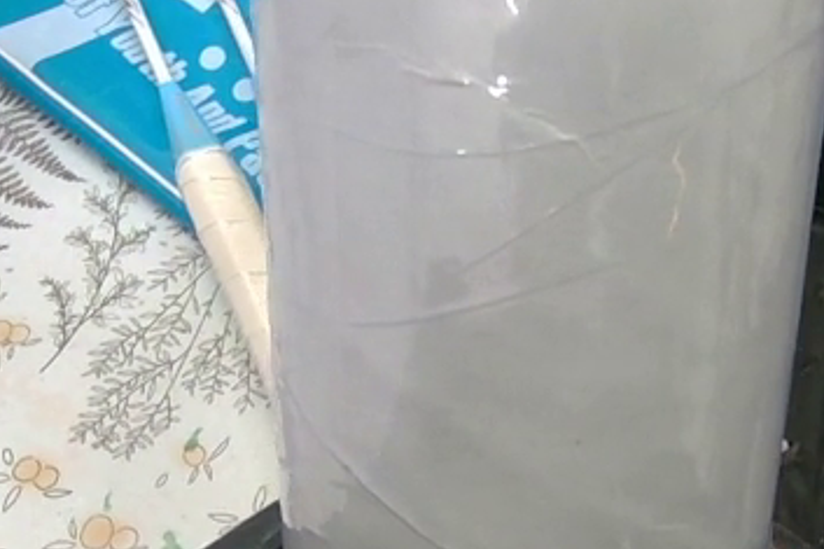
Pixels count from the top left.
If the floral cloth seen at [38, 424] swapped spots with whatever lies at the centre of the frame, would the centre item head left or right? left
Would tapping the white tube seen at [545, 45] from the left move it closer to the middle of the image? no
